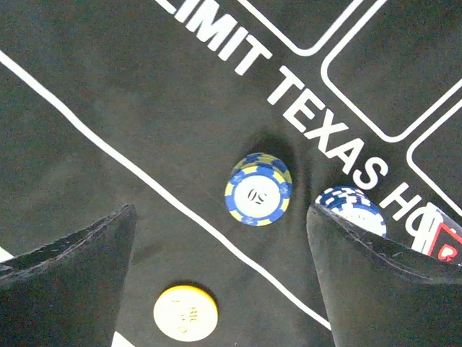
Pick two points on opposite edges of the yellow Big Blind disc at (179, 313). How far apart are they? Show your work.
Actual size ≈ 5.1 cm
Endpoints: (154, 313), (217, 313)
Size in the image = 217 - 154 = 63 px
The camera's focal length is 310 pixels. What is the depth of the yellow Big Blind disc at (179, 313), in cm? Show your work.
Depth = focal length * actual size / size in the image = 310 * 5.1 / 63 = 25.1 cm
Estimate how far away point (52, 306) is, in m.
0.077
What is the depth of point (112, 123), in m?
0.209
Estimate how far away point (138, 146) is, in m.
0.212
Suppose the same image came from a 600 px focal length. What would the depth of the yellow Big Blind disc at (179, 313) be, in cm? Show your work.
Depth = focal length * actual size / size in the image = 600 * 5.1 / 63 = 48.6 cm
